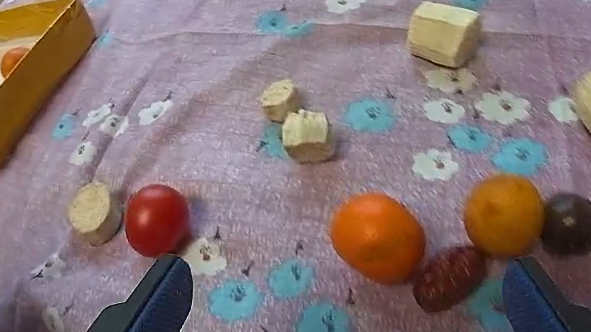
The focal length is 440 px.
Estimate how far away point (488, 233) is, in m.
0.152
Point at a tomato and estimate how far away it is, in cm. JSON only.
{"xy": [157, 225], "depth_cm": 17.5}
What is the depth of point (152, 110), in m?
0.253
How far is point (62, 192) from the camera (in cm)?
21.9
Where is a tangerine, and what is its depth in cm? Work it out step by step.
Location: (376, 235)
Opposite edges: (338, 209), (417, 263)
Apparent size = √((417 - 338)² + (263 - 209)²) = 96 px
Actual size ≈ 3.5 cm
Distance = focal length × actual size / apparent size = 440 × 3.5 / 96 = 16.0 cm
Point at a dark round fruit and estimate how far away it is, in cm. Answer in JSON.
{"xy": [571, 228], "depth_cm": 14.9}
